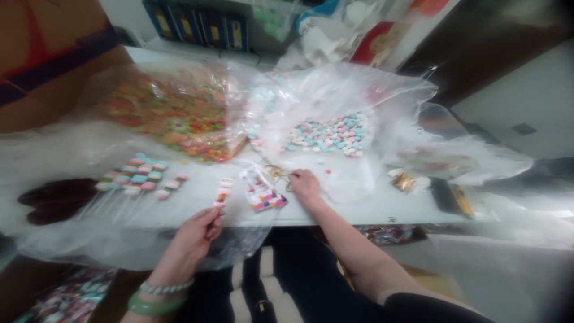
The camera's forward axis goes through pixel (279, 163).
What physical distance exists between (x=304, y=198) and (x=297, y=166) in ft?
0.53

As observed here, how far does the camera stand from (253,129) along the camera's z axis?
48.0 centimetres

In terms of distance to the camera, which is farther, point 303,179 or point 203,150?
point 203,150

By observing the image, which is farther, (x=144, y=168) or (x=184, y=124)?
(x=184, y=124)

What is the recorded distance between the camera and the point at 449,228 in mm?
713

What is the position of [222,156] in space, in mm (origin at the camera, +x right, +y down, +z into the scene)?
(-177, -29, 445)

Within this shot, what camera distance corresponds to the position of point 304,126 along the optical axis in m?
0.55

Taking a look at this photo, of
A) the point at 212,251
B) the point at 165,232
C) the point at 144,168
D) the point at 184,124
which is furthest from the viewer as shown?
the point at 184,124

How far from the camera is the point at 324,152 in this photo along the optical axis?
542 millimetres

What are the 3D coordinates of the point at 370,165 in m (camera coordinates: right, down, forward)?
(0.342, 0.012, 0.534)

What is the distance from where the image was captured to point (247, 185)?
0.41 meters

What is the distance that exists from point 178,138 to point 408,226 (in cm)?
109.8

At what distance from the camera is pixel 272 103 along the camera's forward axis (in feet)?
1.62

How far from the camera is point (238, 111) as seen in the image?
0.50 metres

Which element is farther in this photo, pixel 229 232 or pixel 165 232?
pixel 229 232

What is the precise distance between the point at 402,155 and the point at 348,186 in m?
0.27

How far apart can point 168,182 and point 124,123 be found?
0.970ft

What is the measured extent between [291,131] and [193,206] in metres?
0.42

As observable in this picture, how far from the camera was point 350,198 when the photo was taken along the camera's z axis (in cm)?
43.9

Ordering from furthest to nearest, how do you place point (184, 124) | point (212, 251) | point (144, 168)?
point (184, 124) → point (144, 168) → point (212, 251)

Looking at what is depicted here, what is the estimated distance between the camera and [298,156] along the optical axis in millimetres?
508

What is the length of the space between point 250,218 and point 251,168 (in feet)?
0.60

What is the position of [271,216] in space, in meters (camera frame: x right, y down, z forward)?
(-0.019, 0.183, 0.373)
